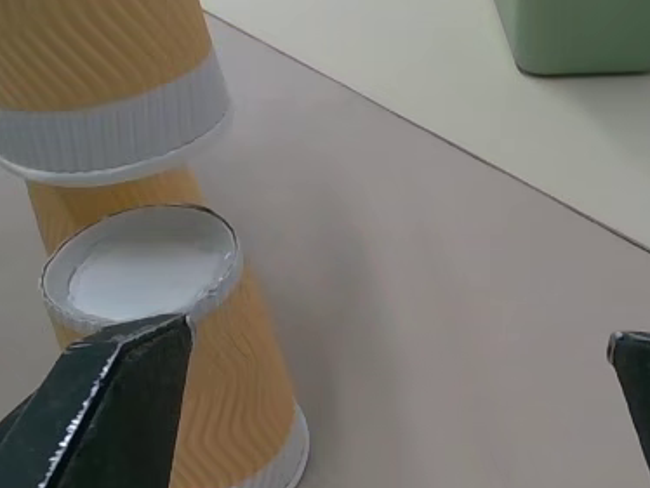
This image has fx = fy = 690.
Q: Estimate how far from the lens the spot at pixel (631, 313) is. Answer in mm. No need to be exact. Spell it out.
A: Two hundred eighty-two millimetres.
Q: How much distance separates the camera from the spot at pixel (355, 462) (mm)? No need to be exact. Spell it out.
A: Two hundred thirty-three millimetres.
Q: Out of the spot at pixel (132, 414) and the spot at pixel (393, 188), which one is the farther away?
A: The spot at pixel (393, 188).
